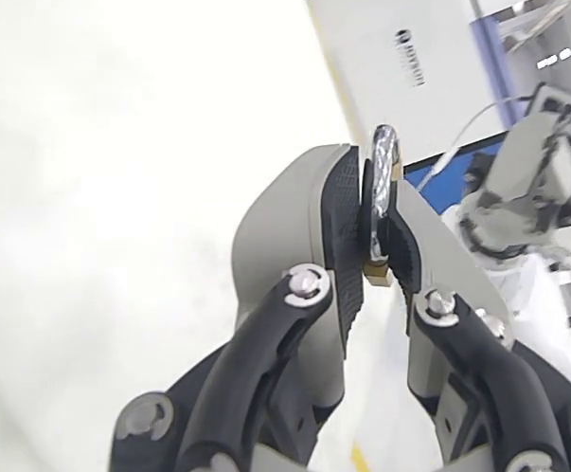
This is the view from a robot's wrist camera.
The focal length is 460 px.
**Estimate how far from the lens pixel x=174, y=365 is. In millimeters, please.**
282

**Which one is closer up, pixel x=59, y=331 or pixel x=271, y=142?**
pixel x=59, y=331

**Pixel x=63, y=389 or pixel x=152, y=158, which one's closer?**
pixel x=63, y=389

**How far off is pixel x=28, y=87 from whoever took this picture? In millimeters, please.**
235

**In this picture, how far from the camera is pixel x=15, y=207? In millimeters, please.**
218

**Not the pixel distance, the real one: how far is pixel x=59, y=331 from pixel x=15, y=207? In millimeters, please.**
57

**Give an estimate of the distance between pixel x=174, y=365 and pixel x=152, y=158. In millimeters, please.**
126

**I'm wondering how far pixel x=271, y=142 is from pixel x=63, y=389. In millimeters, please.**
303

